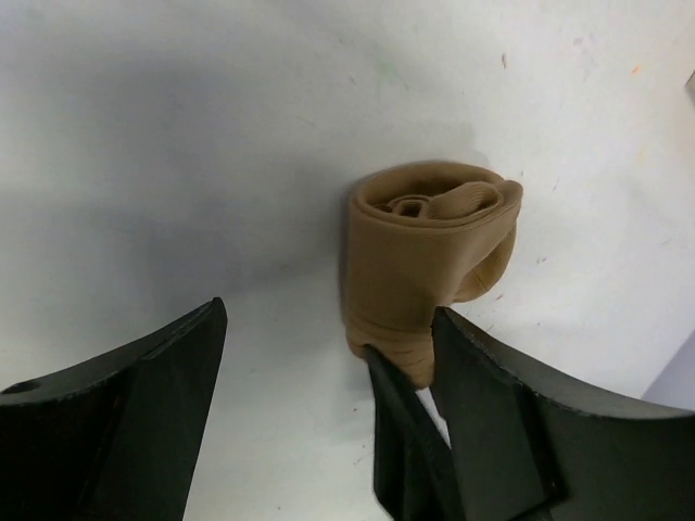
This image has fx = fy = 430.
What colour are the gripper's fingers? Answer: The gripper's fingers are black.
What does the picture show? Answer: A rolled-up piece of brown fabric, possibly a sock, sits on a pale, marked surface by the dark fingers of a gripper.
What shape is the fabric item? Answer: A rolled, roughly cylindrical bundle
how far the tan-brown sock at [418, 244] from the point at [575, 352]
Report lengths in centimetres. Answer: Roughly 31.6 centimetres in a straight line.
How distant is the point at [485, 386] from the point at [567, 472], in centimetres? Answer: They're about 3.4 centimetres apart.
